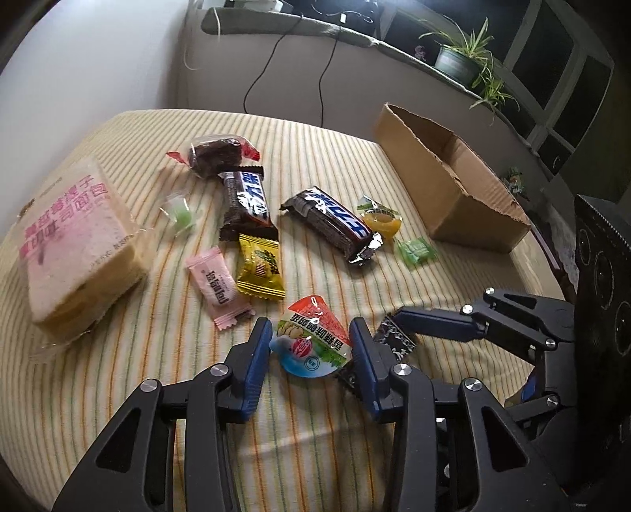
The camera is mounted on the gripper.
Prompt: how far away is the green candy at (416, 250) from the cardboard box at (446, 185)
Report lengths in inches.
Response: 3.0 inches

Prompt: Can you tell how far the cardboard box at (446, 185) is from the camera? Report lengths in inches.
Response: It's roughly 8.0 inches from the lens.

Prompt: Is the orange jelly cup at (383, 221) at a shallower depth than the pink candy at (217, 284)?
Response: Nope

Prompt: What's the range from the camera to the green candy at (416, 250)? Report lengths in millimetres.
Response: 201 millimetres.

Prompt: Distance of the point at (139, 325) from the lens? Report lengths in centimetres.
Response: Somewhere near 10.4 centimetres.

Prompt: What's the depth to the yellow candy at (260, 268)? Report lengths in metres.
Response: About 0.132 metres from the camera.

